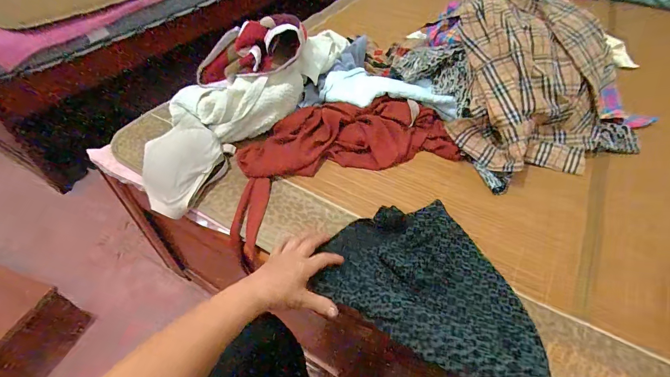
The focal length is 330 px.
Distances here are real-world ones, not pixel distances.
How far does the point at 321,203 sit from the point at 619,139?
0.630m

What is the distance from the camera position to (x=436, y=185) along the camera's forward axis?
62.9 cm

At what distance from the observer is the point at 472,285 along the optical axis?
47.9 centimetres

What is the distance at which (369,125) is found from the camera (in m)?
0.671

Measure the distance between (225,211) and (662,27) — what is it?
1.926 metres

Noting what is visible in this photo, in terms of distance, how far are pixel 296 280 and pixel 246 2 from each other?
1483 millimetres

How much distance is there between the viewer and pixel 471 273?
0.494m

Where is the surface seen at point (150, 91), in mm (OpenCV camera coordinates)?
(-777, -407, 1402)

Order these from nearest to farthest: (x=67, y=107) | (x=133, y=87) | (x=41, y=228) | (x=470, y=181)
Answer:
1. (x=470, y=181)
2. (x=41, y=228)
3. (x=67, y=107)
4. (x=133, y=87)

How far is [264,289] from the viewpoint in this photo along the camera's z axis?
41.9 centimetres

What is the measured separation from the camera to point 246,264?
0.572 meters

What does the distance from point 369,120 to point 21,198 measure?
113.5 centimetres

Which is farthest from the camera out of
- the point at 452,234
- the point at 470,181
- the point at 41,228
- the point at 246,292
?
the point at 41,228

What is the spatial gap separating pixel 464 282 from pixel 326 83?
517 mm

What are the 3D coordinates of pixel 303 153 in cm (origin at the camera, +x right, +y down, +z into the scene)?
(-6.0, -6.7, 64.1)

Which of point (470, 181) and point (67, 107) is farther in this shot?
point (67, 107)

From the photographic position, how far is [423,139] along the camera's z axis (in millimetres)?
680

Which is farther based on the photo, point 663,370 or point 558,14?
point 558,14

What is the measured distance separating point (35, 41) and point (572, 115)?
157.5 cm

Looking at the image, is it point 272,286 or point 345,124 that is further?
point 345,124

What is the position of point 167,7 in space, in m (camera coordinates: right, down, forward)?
(-0.660, -0.715, 1.313)

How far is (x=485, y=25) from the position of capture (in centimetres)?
66.1

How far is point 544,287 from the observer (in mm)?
496
